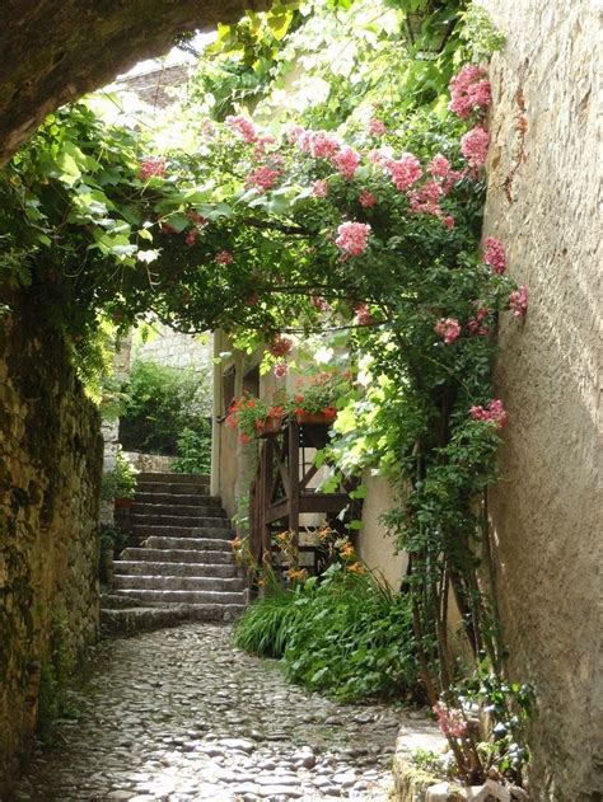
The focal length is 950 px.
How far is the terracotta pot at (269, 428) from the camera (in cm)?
908.6
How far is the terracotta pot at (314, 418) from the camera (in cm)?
836.7
